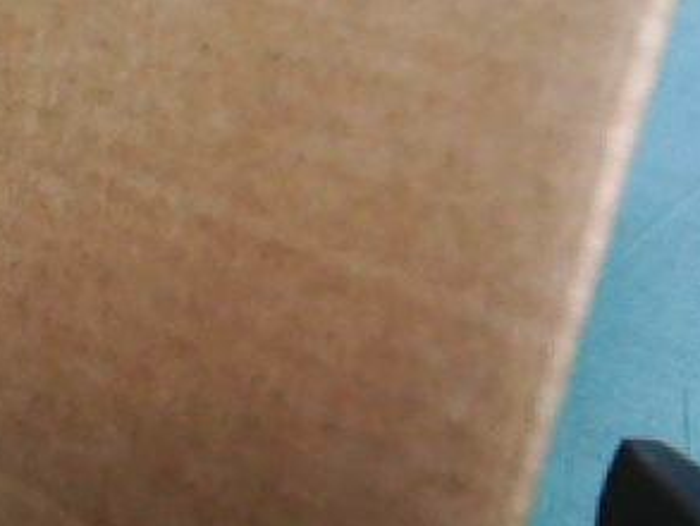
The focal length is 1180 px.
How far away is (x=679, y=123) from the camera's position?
0.670ft

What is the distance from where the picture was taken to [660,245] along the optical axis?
8.17 inches

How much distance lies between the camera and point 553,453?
0.701ft

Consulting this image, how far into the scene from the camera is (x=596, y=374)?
21.1 cm

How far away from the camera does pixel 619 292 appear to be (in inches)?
8.21

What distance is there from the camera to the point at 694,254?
20.8 cm

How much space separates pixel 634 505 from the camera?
0.382ft
